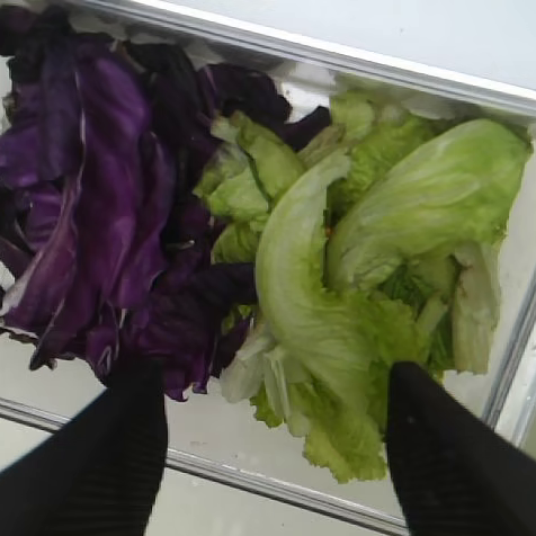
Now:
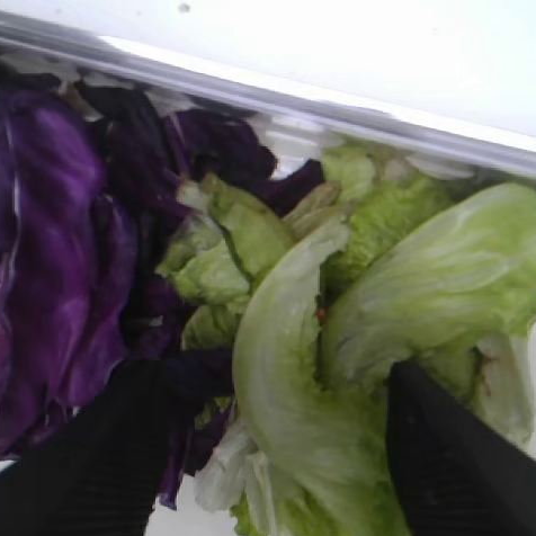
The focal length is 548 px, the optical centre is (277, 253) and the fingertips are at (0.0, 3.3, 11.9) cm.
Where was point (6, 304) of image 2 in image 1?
[74, 213]
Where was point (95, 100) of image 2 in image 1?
[140, 56]
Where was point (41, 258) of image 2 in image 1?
[100, 181]
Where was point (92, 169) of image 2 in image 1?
[141, 109]
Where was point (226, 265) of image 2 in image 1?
[250, 189]
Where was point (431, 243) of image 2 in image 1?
[417, 167]
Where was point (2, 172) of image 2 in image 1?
[71, 109]
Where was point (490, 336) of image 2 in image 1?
[466, 246]
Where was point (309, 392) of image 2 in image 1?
[317, 292]
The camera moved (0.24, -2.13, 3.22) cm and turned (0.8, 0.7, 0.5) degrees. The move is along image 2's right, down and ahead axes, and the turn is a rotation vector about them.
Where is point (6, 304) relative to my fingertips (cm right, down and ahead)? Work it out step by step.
In image 1: (74, 213)
Lens distortion: small
Corrected for the turn = (74, 213) rotated by (-0.8, -0.7, -0.5) degrees = (66, 222)
Disparity in y = 222 − 304 = -82 px
Pixels from centre = 222 − 253 = -31 px
Depth = (focal length × move down − pixels from centre × move ahead) / disparity = (548 × (-2.13) − (-31) × 3.22) / (-82) = (-1167.24 − (-99.82)) / (-82) = -1067.42 / (-82) = 13.0 cm
Right of the camera = (x − centre x) × depth / focal length = (6 − 277) × 13.0 / 548 = -6.4 cm
Down from the camera = (y − centre y) × depth / focal length = (304 − 253) × 13.0 / 548 = 1.2 cm
From the fingertips = (right, down, depth) − fingertips = (-6.4, 1.2, 13.0) − (0.0, 3.3, 11.9) = (-6.4, -2.1, 1.1) cm
Between the fingers? no
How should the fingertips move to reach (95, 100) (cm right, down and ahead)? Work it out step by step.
In image 1: (140, 56)
Lens distortion: small
Corrected for the turn = (140, 56) rotated by (-0.8, -0.7, -0.5) degrees = (132, 65)
Disparity in x = 132 − 95 = 37 px
Pixels from centre = 132 − 277 = -145 px
Depth = (focal length × move right − pixels from centre × move ahead) / disparity = (548 × 0.24 − (-145) × 3.22) / 37 = (131.52 − (-466.9)) / 37 = 598.42 / 37 = 16.2 cm
Right of the camera = (x − centre x) × depth / focal length = (95 − 277) × 16.2 / 548 = -5.4 cm
Down from the camera = (y − centre y) × depth / focal length = (100 − 253) × 16.2 / 548 = -4.5 cm
From the fingertips = (right, down, depth) − fingertips = (-5.4, -4.5, 16.2) − (0.0, 3.3, 11.9) = (-5.4, -7.8, 4.3) cm
Between the fingers? no
